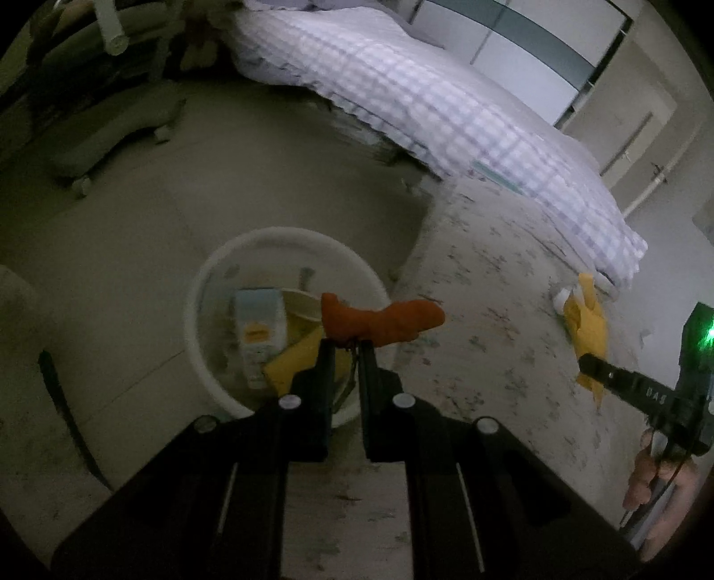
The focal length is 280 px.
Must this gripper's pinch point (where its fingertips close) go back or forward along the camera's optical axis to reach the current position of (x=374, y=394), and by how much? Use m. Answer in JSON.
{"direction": "back", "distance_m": 0.048}

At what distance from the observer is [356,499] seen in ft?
0.497

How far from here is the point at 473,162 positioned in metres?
0.458

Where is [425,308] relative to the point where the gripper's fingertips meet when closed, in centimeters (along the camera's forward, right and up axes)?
(1.0, 4.2, 2.0)

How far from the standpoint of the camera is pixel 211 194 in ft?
2.003

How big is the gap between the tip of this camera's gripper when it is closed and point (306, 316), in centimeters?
19.5

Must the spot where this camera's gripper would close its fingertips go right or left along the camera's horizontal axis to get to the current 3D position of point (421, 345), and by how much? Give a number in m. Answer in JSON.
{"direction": "right", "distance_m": 0.065}

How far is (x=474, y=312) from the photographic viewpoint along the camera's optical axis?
0.266 metres

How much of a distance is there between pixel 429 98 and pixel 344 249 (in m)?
0.447

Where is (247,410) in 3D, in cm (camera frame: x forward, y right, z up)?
(16.8, -7.0, -9.1)

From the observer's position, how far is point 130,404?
339mm

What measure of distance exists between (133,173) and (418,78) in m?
0.783

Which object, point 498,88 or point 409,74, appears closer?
point 409,74

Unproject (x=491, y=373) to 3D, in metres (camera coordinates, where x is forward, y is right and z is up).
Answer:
(0.232, 0.142, -0.091)

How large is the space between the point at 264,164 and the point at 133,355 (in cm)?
60.2

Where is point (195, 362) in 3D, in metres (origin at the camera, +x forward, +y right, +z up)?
(0.168, -0.108, -0.058)

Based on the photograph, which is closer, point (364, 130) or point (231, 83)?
point (364, 130)

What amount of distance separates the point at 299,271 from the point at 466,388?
0.212 m

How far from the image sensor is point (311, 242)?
0.264 metres

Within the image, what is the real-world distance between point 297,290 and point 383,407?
9.59 inches

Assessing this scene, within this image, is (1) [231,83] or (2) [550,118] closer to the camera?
(1) [231,83]

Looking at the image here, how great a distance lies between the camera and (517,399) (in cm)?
22.4

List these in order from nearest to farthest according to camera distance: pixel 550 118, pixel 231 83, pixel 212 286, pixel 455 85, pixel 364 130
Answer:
1. pixel 212 286
2. pixel 455 85
3. pixel 364 130
4. pixel 231 83
5. pixel 550 118

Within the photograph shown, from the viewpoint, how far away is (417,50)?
2.060 ft

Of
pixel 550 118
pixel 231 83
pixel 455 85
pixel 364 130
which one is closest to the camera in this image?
pixel 455 85

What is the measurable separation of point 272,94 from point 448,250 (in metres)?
1.102

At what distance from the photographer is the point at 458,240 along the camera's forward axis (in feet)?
1.046
